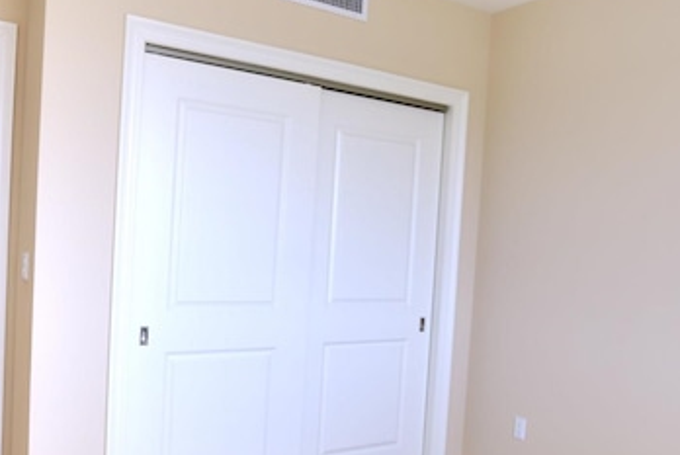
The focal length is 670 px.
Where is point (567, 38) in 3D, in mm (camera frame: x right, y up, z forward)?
(1105, 913, 3294)

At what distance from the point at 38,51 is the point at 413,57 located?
1.74m

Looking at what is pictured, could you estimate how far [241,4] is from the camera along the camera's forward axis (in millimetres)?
2921

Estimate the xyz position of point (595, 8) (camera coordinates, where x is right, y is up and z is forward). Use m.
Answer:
(1.19, 1.01, 3.17)

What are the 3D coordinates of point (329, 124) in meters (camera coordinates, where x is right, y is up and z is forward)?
(-0.05, 0.49, 3.25)

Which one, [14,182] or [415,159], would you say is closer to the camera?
[14,182]

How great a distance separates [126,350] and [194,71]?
46.7 inches

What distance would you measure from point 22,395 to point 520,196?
248 cm

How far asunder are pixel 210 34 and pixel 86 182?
802 millimetres

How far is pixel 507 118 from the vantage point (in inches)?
141

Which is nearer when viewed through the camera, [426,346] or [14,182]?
[14,182]

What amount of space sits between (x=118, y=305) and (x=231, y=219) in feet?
1.97

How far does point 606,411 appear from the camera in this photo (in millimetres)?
2953

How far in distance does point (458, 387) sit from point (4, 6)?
9.28 feet

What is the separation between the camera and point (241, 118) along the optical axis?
2953mm

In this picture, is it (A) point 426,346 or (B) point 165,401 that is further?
(A) point 426,346

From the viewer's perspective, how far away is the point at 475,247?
3679 mm

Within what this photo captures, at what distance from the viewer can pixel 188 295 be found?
2.84 m

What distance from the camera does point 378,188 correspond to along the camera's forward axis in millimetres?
3412

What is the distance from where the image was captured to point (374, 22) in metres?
3.31

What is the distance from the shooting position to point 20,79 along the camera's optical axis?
9.32 ft
